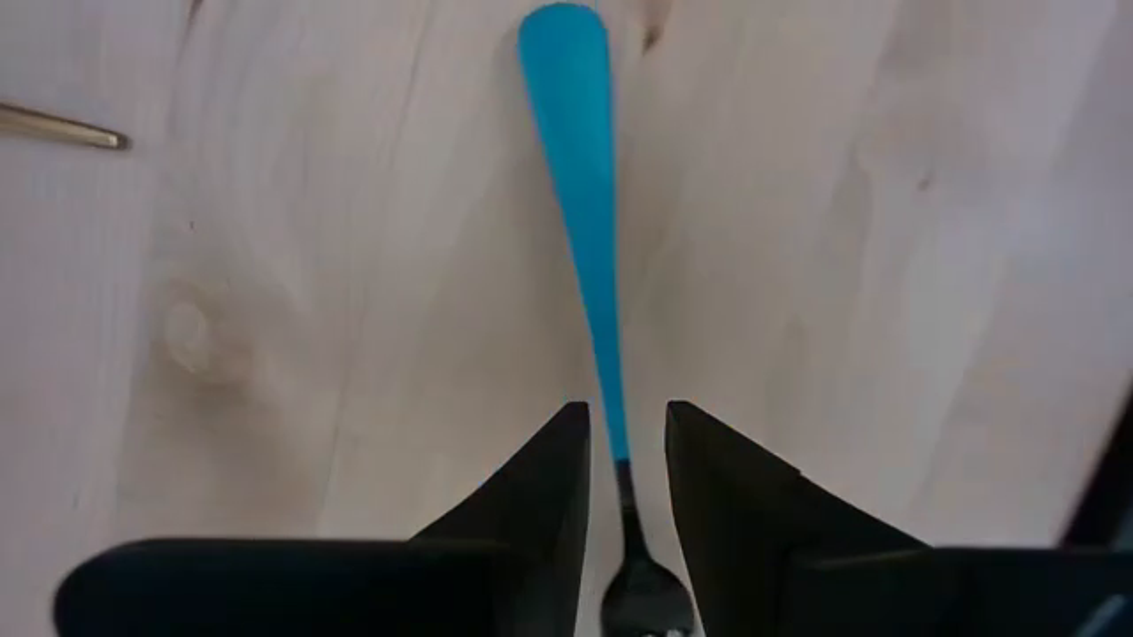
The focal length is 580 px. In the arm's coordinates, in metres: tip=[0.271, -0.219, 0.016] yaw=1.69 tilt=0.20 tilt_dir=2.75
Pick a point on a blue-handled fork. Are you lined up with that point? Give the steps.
Blue-handled fork: at (585, 211)
Spot straight below the gripper: (609, 396)
Error right in the image ≈ -0.005 m
Error up in the image ≈ 0.041 m
Image right, in the arm's axes = (cos(yaw), sin(yaw)) = (cos(1.69), sin(1.69)) = (-0.119, 0.993)
Image up, in the arm's axes = (-sin(yaw), cos(yaw)) = (-0.993, -0.119)
Move = error right × image right + error up × image up = -0.005 × (-0.119, 0.993) + 0.041 × (-0.993, -0.119) = (-0.040, -0.010) m
Goal = tip + move = (0.271, -0.219) + (-0.040, -0.010) = (0.231, -0.229) m
Distance to move = √((-0.040)² + (-0.010)²) = 0.041 m
Lined up (within 0.02 m)? 0.041 ≥ 0.02, so no
